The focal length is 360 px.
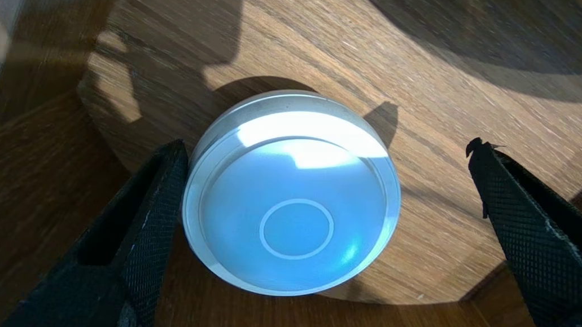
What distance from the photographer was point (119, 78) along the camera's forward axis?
0.515ft

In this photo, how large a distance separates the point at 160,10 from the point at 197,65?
0.026m

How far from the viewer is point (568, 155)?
0.622 ft

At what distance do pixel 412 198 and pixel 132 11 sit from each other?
0.527 feet

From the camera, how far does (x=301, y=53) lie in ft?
0.518

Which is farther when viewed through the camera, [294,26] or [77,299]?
[294,26]

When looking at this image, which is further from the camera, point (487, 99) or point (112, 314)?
point (487, 99)

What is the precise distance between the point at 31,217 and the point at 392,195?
0.114m

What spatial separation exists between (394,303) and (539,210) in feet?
0.540

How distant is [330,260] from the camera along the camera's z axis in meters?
0.119

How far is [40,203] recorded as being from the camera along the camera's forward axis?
11.8 cm

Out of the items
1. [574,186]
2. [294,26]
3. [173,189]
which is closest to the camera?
[173,189]

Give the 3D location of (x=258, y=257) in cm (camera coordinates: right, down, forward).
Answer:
(-1.0, 3.0, 11.5)

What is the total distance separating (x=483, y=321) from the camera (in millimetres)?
219

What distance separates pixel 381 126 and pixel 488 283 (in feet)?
0.426

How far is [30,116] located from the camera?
0.125m

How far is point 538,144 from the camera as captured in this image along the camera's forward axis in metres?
0.186

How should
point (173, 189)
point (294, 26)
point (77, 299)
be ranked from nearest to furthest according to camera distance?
1. point (77, 299)
2. point (173, 189)
3. point (294, 26)

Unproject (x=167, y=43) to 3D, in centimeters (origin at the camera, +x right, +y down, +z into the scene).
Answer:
(-5.3, -5.1, 15.2)

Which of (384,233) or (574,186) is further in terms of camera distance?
(574,186)

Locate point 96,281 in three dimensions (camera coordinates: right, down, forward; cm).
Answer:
(-3.6, 2.2, 6.7)

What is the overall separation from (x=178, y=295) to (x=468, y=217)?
0.515 feet

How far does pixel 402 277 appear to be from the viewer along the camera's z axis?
21.9 centimetres
